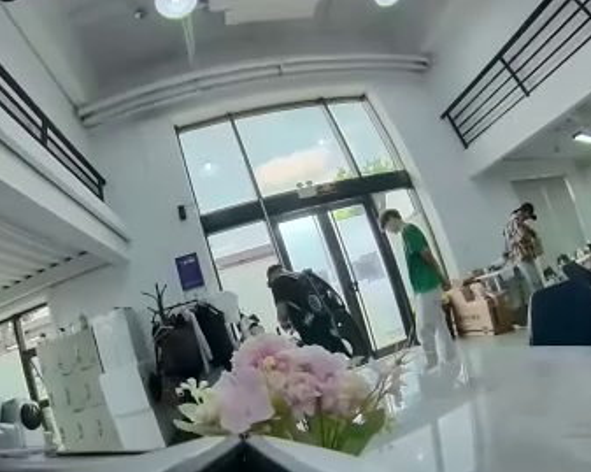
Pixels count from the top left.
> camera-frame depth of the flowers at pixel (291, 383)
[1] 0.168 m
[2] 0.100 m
1
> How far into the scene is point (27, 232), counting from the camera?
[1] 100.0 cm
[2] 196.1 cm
2
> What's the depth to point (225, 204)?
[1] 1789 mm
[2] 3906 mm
2
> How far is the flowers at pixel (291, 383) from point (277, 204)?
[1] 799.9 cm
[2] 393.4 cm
2
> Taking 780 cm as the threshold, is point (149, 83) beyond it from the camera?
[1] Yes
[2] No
2
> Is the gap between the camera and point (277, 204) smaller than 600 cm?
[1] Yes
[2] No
1
